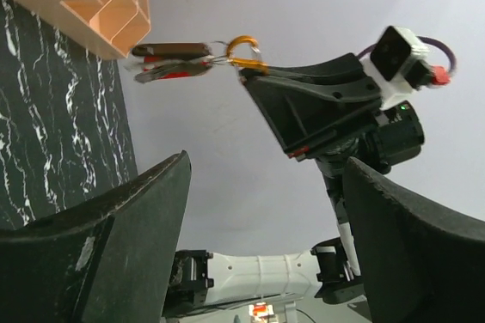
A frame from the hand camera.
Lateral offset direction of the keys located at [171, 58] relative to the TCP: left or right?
left
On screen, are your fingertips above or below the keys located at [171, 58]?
below
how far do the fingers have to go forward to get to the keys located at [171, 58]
85 mm
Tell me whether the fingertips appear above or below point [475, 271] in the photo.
above
